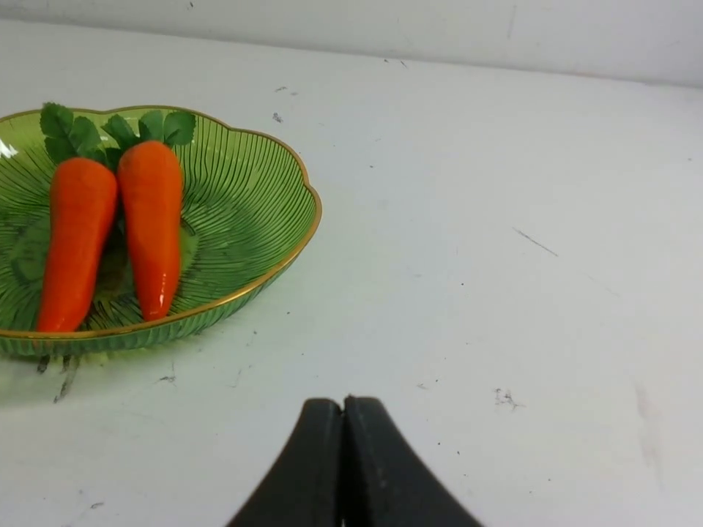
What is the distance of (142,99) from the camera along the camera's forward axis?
23.71 inches

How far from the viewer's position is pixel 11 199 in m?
0.417

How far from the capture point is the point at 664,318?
406 mm

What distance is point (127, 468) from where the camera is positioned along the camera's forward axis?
283 mm

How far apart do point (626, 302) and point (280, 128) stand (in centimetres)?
31.2

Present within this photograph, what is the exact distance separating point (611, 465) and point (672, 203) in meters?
0.280

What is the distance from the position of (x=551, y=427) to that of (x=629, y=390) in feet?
0.183

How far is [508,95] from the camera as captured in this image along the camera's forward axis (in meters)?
0.673

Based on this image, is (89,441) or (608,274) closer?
(89,441)

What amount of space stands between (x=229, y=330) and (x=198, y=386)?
43mm

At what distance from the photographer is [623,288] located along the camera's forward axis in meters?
0.426

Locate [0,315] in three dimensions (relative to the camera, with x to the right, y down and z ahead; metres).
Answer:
(-0.185, 0.027, 0.344)

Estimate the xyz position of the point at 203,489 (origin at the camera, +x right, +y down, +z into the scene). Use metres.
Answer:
(-0.063, 0.096, 0.278)

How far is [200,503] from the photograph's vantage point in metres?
0.272

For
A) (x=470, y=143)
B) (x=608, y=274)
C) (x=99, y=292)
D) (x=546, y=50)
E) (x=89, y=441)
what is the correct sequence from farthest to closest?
(x=546, y=50), (x=470, y=143), (x=608, y=274), (x=99, y=292), (x=89, y=441)

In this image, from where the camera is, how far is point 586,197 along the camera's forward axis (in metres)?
0.518

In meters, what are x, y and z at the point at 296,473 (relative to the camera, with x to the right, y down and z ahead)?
(-0.007, 0.028, 0.087)

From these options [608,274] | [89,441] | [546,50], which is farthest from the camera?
[546,50]

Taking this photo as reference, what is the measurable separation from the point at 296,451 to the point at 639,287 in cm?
38.5

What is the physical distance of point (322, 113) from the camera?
606mm

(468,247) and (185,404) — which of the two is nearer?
(185,404)
